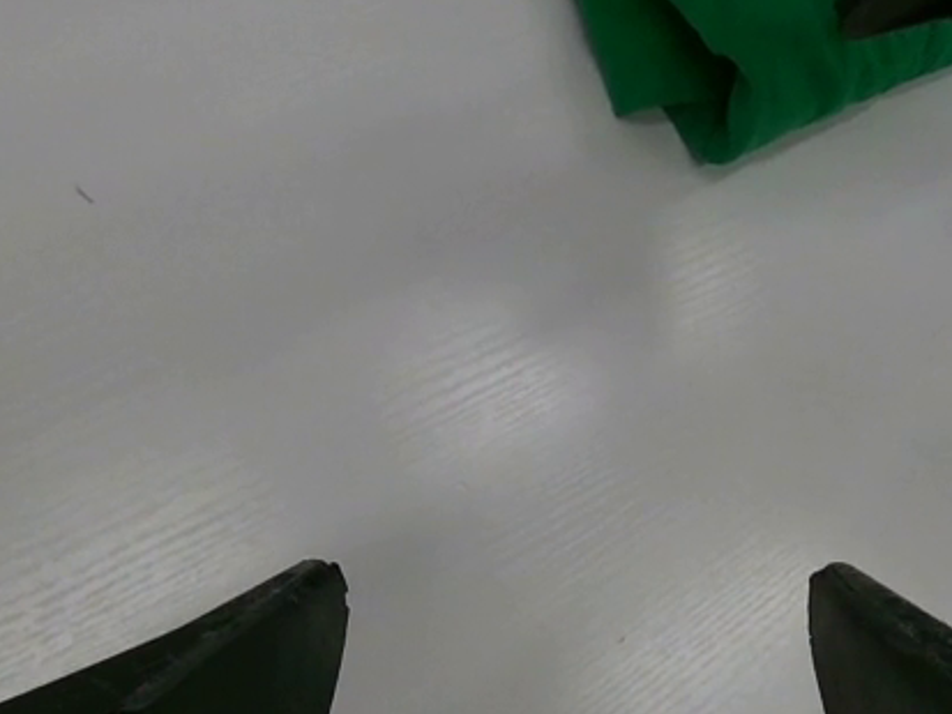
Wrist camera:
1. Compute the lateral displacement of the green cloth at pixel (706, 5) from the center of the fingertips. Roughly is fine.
The TCP must translate sideways to align with the green cloth, by 4 centimeters to the right.
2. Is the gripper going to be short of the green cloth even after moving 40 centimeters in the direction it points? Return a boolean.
false
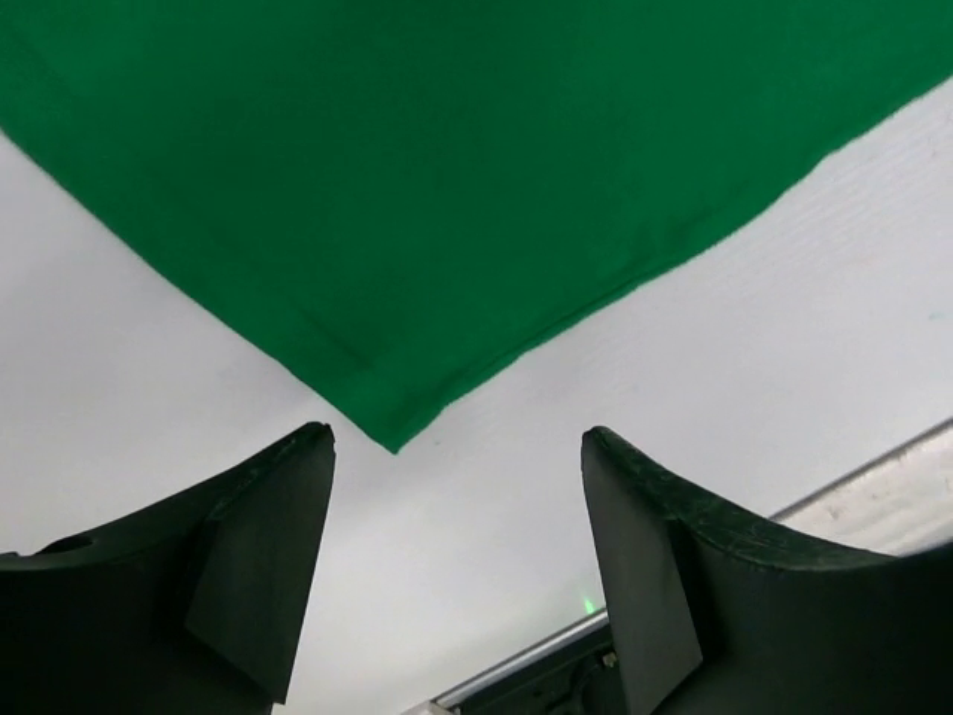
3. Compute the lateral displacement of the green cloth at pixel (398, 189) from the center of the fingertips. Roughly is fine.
The TCP must translate sideways to align with the green cloth, by 2 centimeters to the left.
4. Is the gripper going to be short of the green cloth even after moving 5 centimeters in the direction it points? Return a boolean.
true
